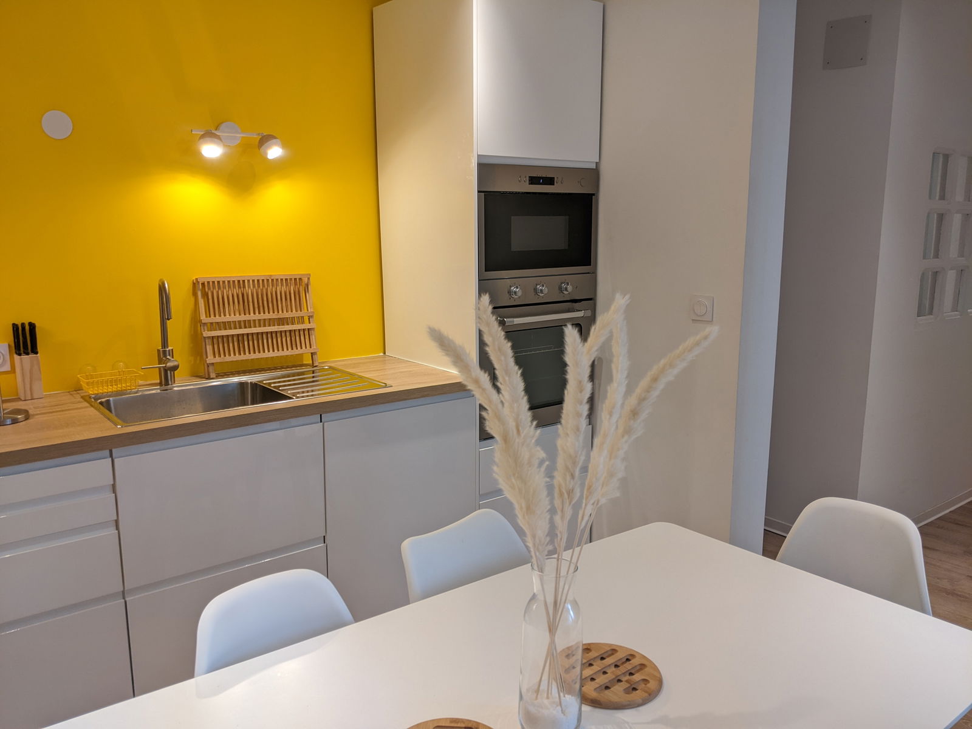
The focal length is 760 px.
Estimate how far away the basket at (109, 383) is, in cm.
251.7
